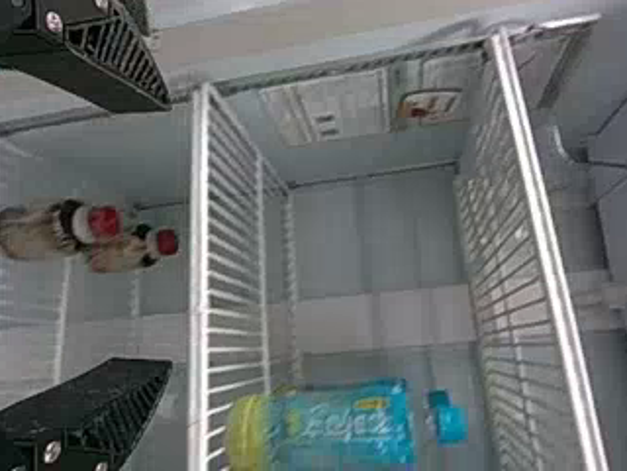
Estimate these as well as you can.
Tell me how far it is between pixel (x=422, y=138) and pixel (x=353, y=46). Give it in inches. Reply in plain English. Answer: Pixel (x=422, y=138) and pixel (x=353, y=46) sit about 8.8 inches from each other.
In this picture, how far from the camera is pixel (x=367, y=254) in inches? Reply in plain English. Answer: Pixel (x=367, y=254) appears at a camera distance of 27.6 inches.
farther from camera: pixel (x=353, y=46) or pixel (x=104, y=330)? Reply in plain English. Answer: Between pixel (x=353, y=46) and pixel (x=104, y=330), the one lying at greater depth is pixel (x=104, y=330).
Is the distance from the camera to pixel (x=477, y=126) greater than the distance to pixel (x=120, y=20)? Yes or no? Answer: Yes
At what distance from the camera does pixel (x=422, y=138) appear in inches? Reply in plain English. Answer: In this image, the depth of pixel (x=422, y=138) is roughly 23.2 inches.
Is pixel (x=98, y=136) at less than 30 inches from the camera? Yes or no? Answer: Yes
From pixel (x=98, y=136), how far is pixel (x=104, y=330) in inches? Reply in plain English. Answer: A straight line from pixel (x=98, y=136) to pixel (x=104, y=330) would be 12.9 inches long.
